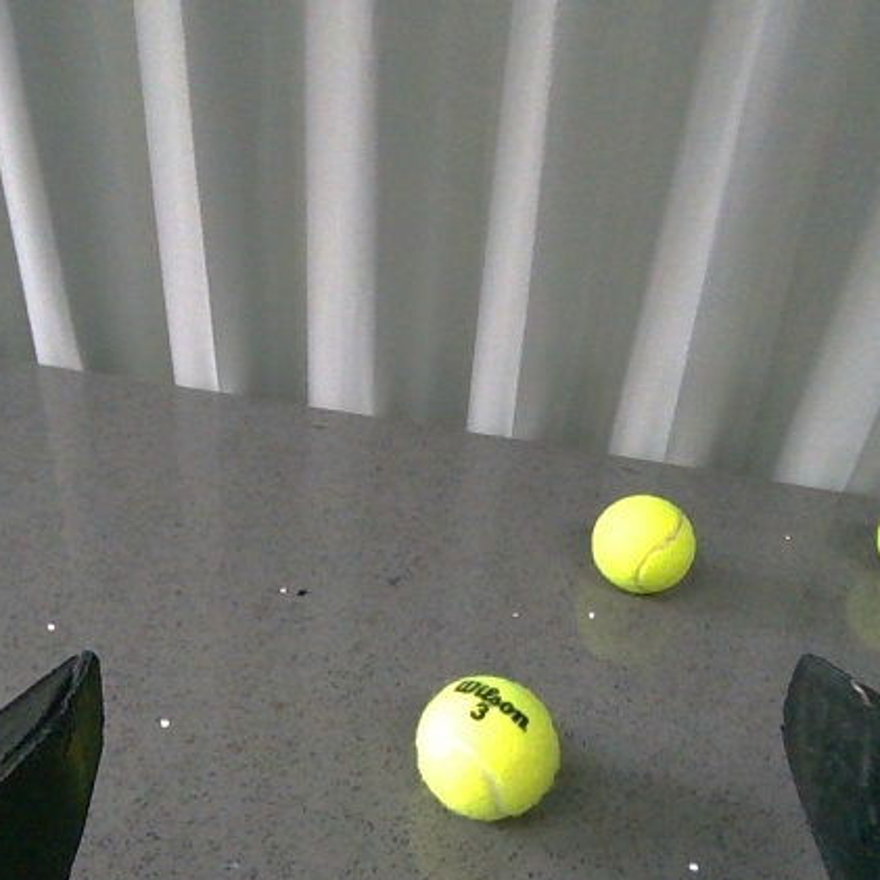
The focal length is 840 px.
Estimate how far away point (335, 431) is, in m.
0.76
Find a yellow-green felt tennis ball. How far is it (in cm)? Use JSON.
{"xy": [490, 753], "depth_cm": 37.6}
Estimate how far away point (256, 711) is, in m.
0.46
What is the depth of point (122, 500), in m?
0.64
